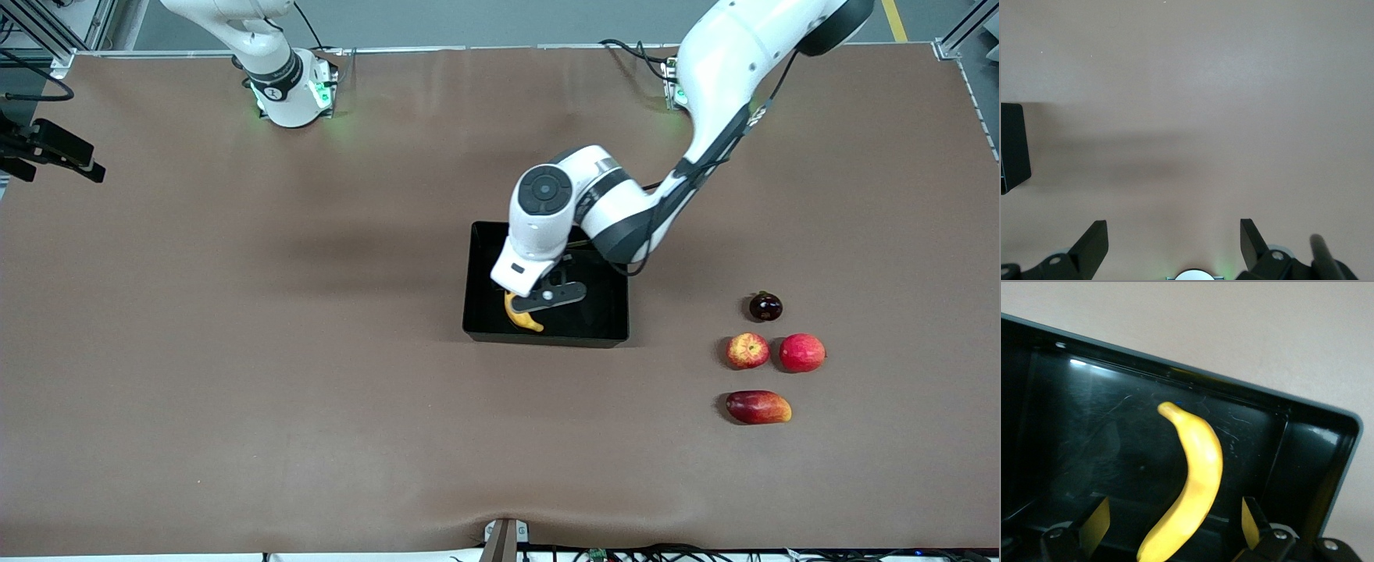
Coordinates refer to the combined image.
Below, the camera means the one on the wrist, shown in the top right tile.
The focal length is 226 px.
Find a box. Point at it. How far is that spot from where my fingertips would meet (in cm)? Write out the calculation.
Where the fingertips would meet: at (1174, 223), depth ≈ 16.4 cm
Box: at (1014, 146), depth ≈ 59.8 cm
Forward = object depth − fingertip depth = 59.8 − 16.4 = 43.4 cm
Right of the fingertips ≈ -45.6 cm
Down from the fingertips ≈ -4.4 cm
Straight-line distance = √(forward² + right² + down²) = √(43.4² + (-45.6)² + (-4.4)²) = 63.1 cm
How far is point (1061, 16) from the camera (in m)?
0.597
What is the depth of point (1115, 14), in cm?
59.0
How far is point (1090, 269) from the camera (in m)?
0.124
